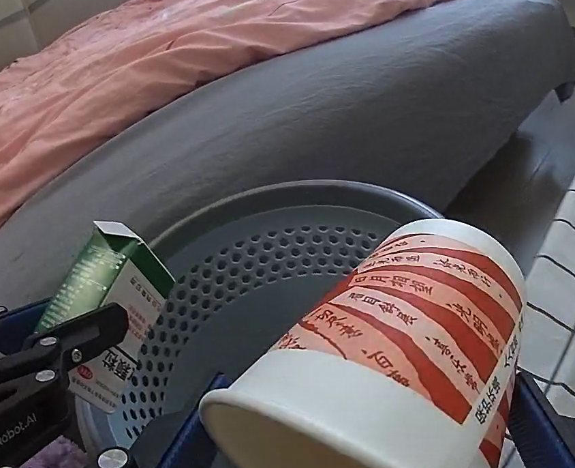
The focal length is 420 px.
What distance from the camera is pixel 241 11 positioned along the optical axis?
622 mm

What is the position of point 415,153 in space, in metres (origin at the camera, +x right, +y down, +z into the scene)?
(0.175, -0.115, 0.560)

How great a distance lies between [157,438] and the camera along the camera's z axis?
0.268ft

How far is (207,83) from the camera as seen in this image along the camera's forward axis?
20.81 inches

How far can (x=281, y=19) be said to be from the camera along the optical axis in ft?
1.900

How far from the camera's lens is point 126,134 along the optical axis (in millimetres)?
460

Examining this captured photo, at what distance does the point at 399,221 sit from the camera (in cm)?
29.0

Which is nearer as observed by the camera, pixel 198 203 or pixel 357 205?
pixel 357 205

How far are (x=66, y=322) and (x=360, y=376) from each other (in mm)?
134

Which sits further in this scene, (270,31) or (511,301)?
(270,31)

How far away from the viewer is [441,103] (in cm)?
56.9

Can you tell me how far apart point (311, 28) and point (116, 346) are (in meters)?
0.530

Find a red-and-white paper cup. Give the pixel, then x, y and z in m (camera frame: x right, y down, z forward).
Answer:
[390, 376], at (0.018, 0.025, 0.070)

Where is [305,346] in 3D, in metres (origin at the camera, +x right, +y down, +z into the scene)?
(0.003, 0.022, 0.081)

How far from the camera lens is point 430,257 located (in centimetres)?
10.0

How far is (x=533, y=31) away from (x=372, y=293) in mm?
923

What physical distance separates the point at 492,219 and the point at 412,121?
53.7 centimetres

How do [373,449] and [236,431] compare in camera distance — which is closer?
[373,449]
